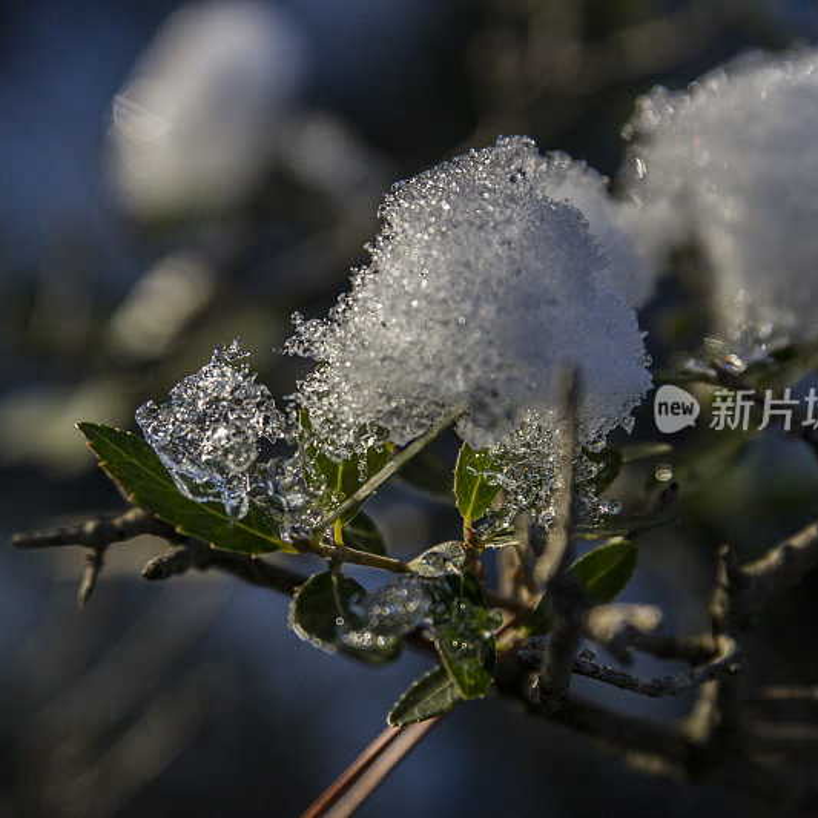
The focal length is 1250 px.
From the image, estimate how long the glossy leaf near <171, 499> really is. (Unit: m) Digits only.
Answer: 0.025
